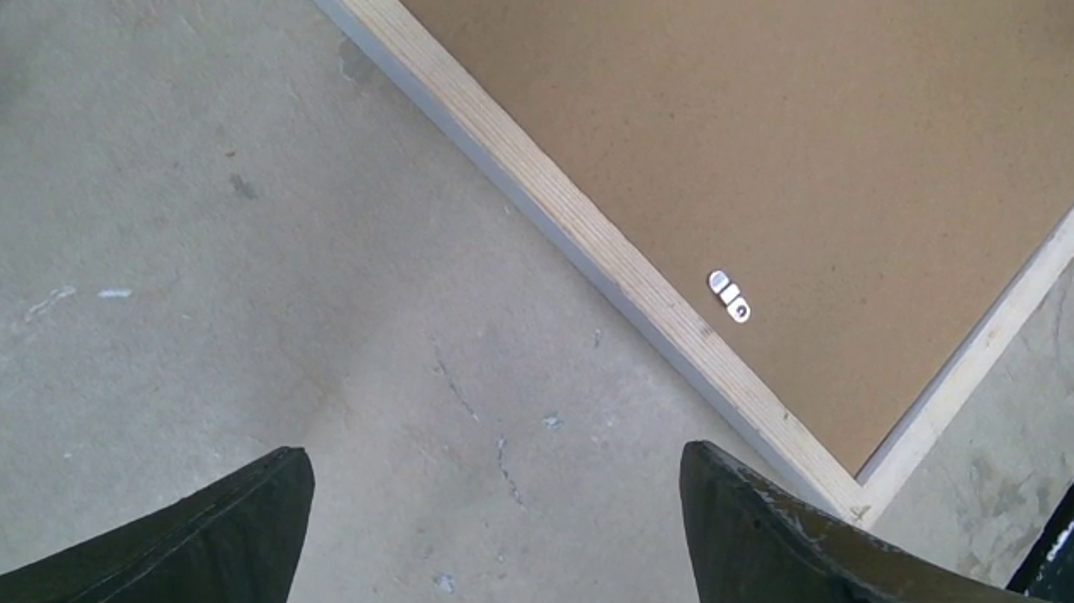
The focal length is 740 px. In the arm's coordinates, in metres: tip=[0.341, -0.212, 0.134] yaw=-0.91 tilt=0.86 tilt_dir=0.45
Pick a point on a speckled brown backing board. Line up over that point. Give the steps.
Speckled brown backing board: at (802, 89)
Where the gripper would land: (431, 404)
Offset right in the image ≈ 0.144 m
Offset up in the image ≈ 0.123 m
Image right, in the arm's axes = (cos(yaw), sin(yaw)) = (cos(-0.91), sin(-0.91)) = (0.614, -0.790)
Image up, in the arm's axes = (-sin(yaw), cos(yaw)) = (0.790, 0.614)
Move = offset right × image right + offset up × image up = 0.144 × (0.614, -0.790) + 0.123 × (0.790, 0.614) = (0.186, -0.038) m
Target = tip + move = (0.341, -0.212) + (0.186, -0.038) = (0.527, -0.250) m
Distance to move = √(0.186² + (-0.038)²) = 0.190 m
Already lined up (within 0.02 m)? 0.190 ≥ 0.02, so no
